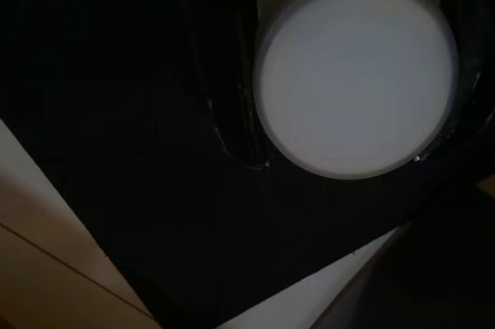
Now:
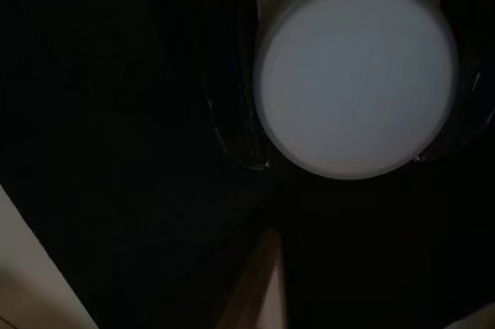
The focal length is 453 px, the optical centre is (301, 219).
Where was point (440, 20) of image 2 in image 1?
on the gripper
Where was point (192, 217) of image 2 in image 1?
[167, 106]
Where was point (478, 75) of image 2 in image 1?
on the gripper
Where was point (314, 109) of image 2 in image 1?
moved
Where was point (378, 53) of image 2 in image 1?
moved
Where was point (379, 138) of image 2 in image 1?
moved
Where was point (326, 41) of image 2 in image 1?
moved
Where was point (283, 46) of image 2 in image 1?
moved
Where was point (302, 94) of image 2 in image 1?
moved
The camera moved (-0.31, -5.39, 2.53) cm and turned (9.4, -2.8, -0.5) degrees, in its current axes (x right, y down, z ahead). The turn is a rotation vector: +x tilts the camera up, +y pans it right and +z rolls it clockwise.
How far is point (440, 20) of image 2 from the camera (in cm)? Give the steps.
Match in image 1: it moves with the camera, so can't triangulate
Depth: about 6.6 cm
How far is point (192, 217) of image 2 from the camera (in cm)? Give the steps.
Match in image 1: (167, 106)
Lens distortion: small
Corrected for the turn = (167, 106) rotated by (-9.4, 2.8, 0.5) degrees = (195, 182)
Shift in y = 182 - 217 = -35 px
Pixels from centre = 182 - 219 = -37 px
Depth = (focal length * move down - pixels from centre * move ahead) / shift = (453 * (-5.39) - (-37) * 2.53) / (-35) = (-2441.67 - (-93.61)) / (-35) = -2348.06 / (-35) = 67.1 cm
